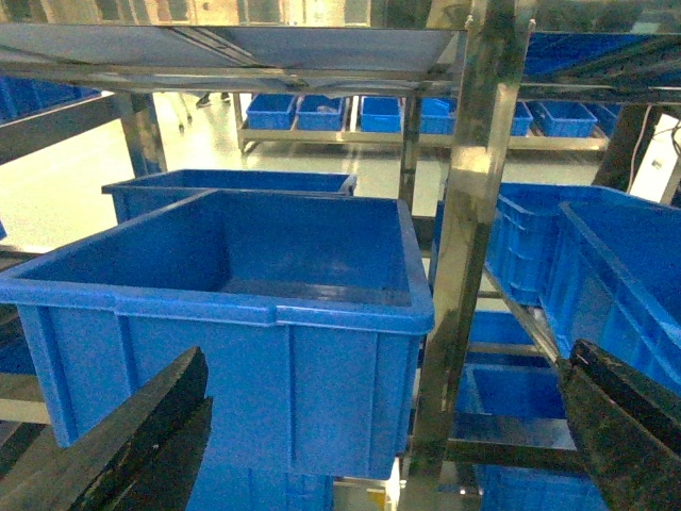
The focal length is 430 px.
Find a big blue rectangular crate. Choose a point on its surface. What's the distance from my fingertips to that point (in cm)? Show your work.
Where the fingertips would meet: pixel (387, 362), depth ≈ 10.0 cm
Big blue rectangular crate: pixel (229, 320), depth ≈ 31.6 cm
Ahead = object depth − fingertip depth = 31.6 − 10.0 = 21.6 cm
Right of the fingertips ≈ -9.8 cm
Down from the fingertips ≈ 1.8 cm
Distance = √(ahead² + right² + down²) = √(21.6² + (-9.8)² + 1.8²) = 23.8 cm
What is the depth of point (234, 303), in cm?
31.5
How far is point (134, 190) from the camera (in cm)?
83.6
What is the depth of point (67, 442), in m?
0.39
